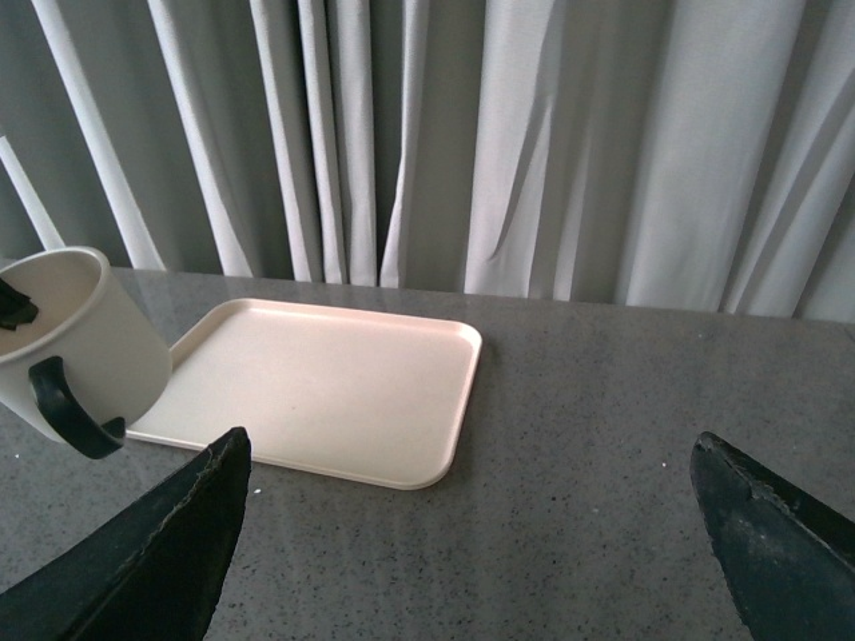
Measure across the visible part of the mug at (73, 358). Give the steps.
Actual span ≈ 12.0 cm
Endpoints: (9, 266), (124, 431)
Span in the image = √((124 - 9)² + (431 - 266)²) = 201 px
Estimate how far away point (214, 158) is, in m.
0.60
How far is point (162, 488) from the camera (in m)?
0.08
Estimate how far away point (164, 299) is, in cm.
65.1
